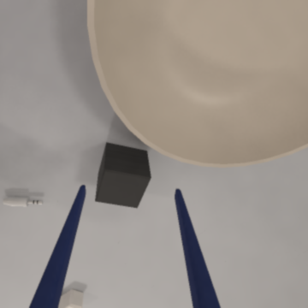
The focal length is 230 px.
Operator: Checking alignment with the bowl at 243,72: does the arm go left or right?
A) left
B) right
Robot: B) right
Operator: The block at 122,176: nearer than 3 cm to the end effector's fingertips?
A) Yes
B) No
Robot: B) No
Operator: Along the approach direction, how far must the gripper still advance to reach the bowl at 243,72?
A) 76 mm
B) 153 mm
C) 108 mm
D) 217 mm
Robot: A) 76 mm
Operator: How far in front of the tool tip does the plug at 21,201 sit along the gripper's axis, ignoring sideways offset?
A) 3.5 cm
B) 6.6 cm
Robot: B) 6.6 cm
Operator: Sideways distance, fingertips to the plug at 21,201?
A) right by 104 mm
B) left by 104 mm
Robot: B) left by 104 mm
